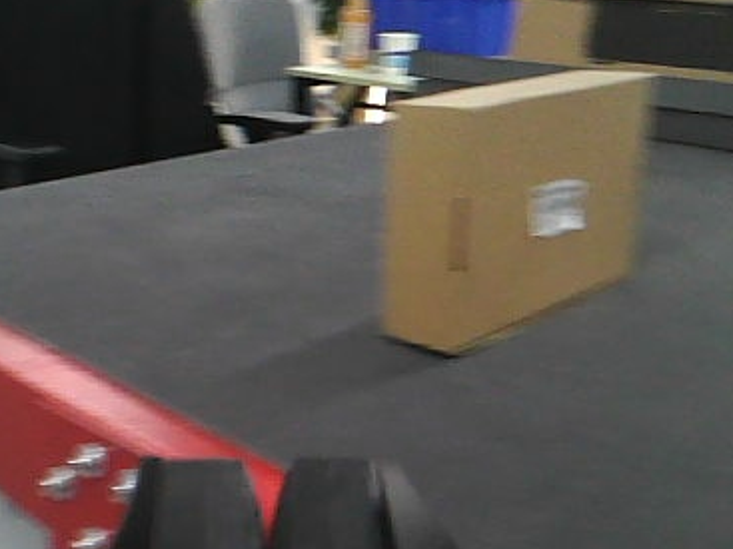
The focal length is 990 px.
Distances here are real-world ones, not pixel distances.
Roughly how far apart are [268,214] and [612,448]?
1.521 ft

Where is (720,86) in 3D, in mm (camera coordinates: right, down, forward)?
(387, -208, 1135)

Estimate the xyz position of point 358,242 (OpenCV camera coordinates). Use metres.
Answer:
(-0.007, -0.027, 0.825)

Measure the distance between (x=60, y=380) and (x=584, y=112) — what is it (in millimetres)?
364

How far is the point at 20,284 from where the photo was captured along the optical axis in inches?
27.51

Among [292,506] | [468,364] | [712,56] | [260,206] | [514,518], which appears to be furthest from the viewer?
[712,56]

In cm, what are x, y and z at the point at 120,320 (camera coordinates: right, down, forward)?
(-16.3, 3.1, 64.1)

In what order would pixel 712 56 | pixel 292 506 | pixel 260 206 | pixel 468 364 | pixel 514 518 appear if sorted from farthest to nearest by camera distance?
pixel 712 56
pixel 260 206
pixel 468 364
pixel 514 518
pixel 292 506

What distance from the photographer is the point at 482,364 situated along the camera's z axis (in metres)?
0.60

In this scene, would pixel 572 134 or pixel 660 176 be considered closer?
pixel 572 134

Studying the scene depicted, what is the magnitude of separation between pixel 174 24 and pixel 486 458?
5.171ft

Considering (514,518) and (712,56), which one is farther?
(712,56)

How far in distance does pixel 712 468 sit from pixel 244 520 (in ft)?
1.43

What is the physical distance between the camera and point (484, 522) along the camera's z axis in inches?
17.38

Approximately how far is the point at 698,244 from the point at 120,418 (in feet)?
1.81

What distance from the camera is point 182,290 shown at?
2.291ft

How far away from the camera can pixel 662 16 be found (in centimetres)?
132.7

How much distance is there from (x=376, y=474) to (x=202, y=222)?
77.9cm

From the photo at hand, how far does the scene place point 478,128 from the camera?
1.827 feet

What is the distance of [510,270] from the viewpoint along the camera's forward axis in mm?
619

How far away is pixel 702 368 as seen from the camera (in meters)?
0.61

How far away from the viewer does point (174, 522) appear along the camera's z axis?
0.337 ft

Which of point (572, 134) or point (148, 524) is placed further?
point (572, 134)
